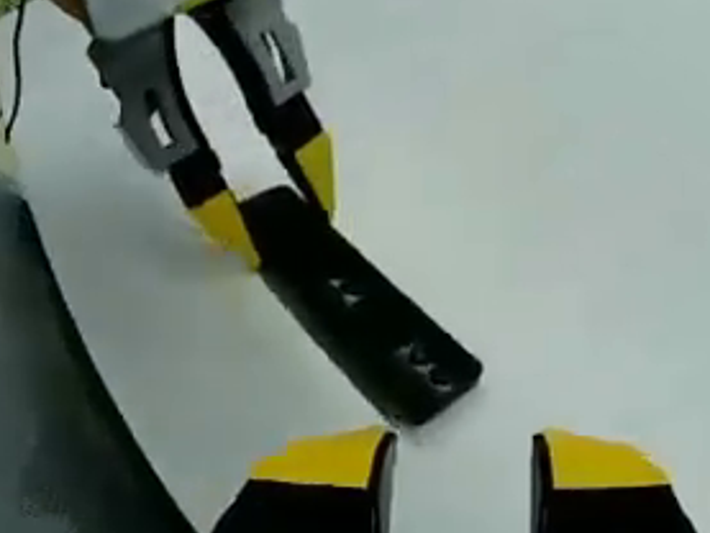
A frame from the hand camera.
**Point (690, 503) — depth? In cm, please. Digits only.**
16.8

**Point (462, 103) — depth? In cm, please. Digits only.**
33.7

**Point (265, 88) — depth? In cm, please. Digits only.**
24.0

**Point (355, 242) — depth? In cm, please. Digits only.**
27.7

